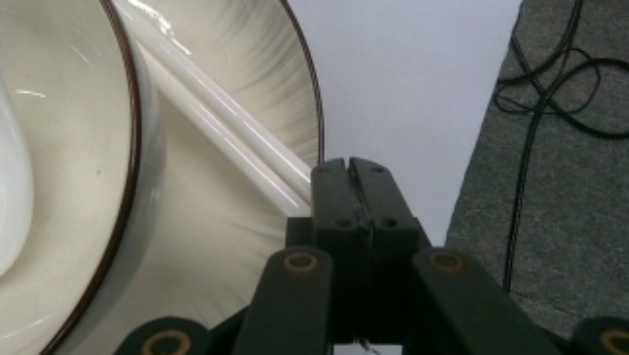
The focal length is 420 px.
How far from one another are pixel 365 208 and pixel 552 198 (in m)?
0.905

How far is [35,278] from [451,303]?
0.397 ft

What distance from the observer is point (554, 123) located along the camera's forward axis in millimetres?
881

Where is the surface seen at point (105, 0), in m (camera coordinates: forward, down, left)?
(0.082, -0.035, 0.041)

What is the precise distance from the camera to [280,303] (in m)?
0.062

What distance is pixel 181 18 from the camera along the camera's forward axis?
0.151 m

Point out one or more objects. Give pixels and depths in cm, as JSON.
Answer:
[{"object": "chopsticks", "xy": [214, 117], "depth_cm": 14.0}, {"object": "bowl", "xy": [84, 132], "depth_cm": 13.2}]

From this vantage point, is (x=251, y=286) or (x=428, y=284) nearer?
(x=428, y=284)

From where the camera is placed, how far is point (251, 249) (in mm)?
136

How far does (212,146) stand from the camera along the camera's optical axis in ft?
0.468

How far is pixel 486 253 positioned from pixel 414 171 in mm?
757

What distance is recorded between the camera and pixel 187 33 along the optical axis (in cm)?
15.2

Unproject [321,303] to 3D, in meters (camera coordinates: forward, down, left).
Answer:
(0.062, 0.018, -0.001)

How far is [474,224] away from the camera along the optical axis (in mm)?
843

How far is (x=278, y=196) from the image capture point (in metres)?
0.128

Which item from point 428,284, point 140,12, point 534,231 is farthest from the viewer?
point 534,231

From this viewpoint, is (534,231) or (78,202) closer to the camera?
(78,202)

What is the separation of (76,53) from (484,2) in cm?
15.1
